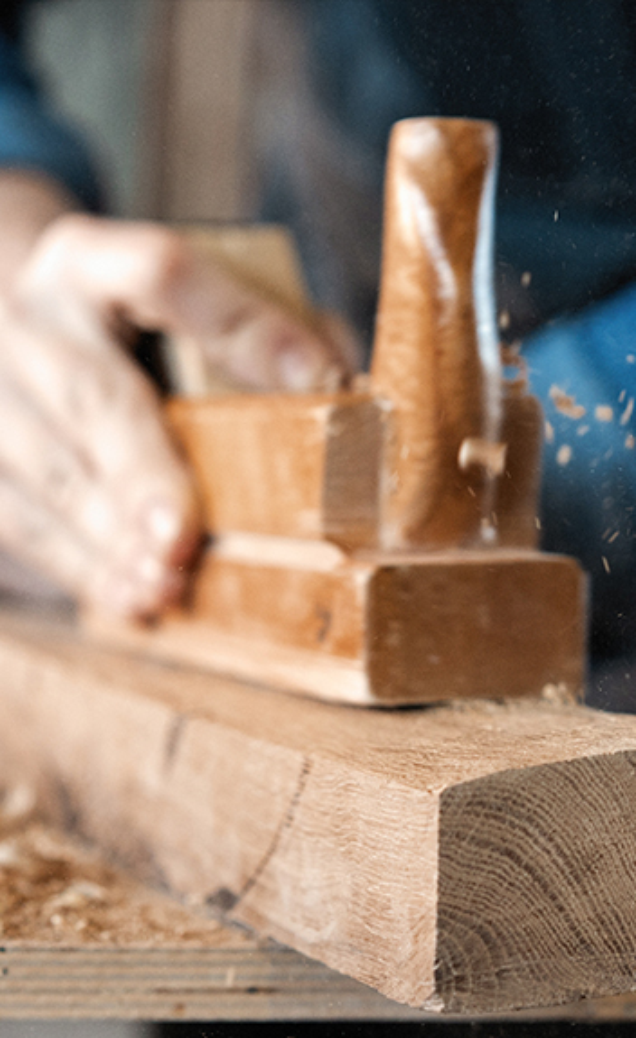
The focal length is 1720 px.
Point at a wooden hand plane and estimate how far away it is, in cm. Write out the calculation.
Pixel: (385, 488)
Endpoints: (336, 699), (472, 125)
Span in the image = √((472 - 336)² + (699 - 125)²) = 590 px
Physical span ≈ 16.9 cm
Distance = focal length × physical span / span in the image = 1720 × 16.9 / 590 = 49.3 cm
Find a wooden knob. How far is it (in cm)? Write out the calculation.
Pixel: (438, 333)
Endpoints: (434, 546), (441, 120)
Span in the image = √((441 - 434)² + (546 - 120)²) = 426 px
Physical span ≈ 12.1 cm
Distance = focal length × physical span / span in the image = 1720 × 12.1 / 426 = 48.9 cm
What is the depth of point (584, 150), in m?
0.453
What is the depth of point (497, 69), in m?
0.465
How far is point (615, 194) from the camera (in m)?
0.451
